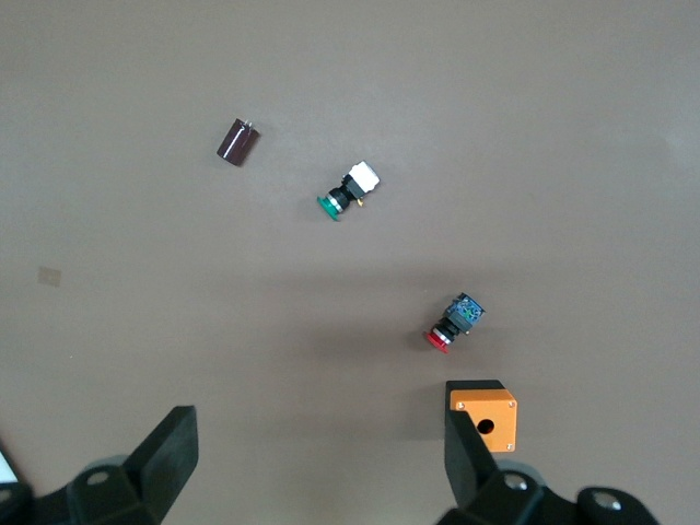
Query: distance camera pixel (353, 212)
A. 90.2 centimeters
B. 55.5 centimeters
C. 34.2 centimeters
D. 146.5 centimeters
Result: B
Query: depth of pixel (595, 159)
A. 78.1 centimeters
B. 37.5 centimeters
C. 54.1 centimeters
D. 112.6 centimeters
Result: C
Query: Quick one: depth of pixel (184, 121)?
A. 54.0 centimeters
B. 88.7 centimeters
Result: A
